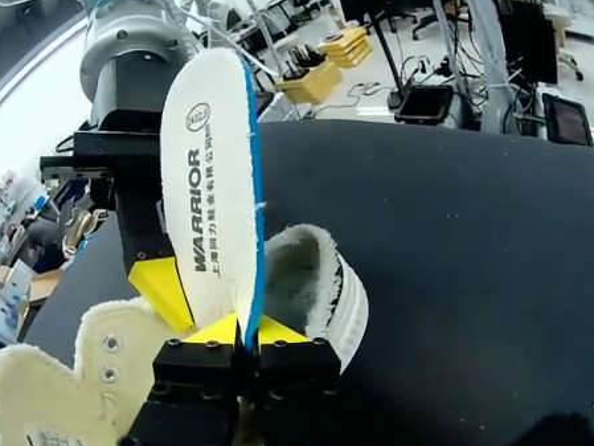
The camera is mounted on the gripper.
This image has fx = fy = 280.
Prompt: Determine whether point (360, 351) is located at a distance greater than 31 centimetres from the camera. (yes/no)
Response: no

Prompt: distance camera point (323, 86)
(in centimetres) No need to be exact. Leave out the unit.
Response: 210

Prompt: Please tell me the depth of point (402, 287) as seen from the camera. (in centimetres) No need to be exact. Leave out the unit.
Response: 16

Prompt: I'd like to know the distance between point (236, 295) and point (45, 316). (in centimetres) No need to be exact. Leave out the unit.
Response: 58

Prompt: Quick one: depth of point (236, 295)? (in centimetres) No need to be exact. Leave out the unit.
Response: 11

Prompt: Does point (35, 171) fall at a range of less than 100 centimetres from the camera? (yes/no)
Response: no

